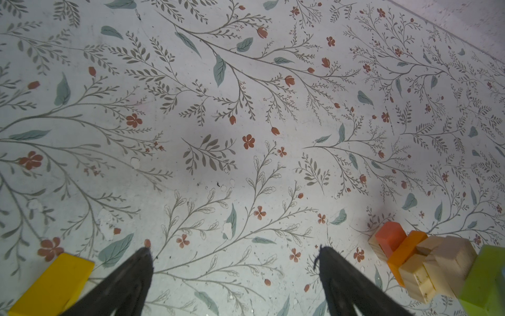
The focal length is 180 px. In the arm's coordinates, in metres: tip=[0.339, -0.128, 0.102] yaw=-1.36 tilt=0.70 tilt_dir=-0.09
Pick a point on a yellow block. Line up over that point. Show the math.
Yellow block: at (54, 279)
Where the gripper would land: (213, 226)
Error right in the image ≈ -0.127 m
Error up in the image ≈ -0.029 m
Image right, in the arm's axes = (cos(yaw), sin(yaw)) = (cos(-1.36), sin(-1.36)) = (0.209, -0.978)
Image up, in the arm's axes = (-sin(yaw), cos(yaw)) = (0.978, 0.209)
Move = error right * image right + error up * image up = -0.127 * (0.209, -0.978) + (-0.029) * (0.978, 0.209) = (-0.055, 0.118) m
Goal = tip + move = (0.339, -0.128) + (-0.055, 0.118) = (0.284, -0.010) m
Distance to move = sqrt((-0.055)^2 + 0.118^2) = 0.130 m
Lined up to begin with (within 0.02 m)? 0.130 >= 0.02, so no
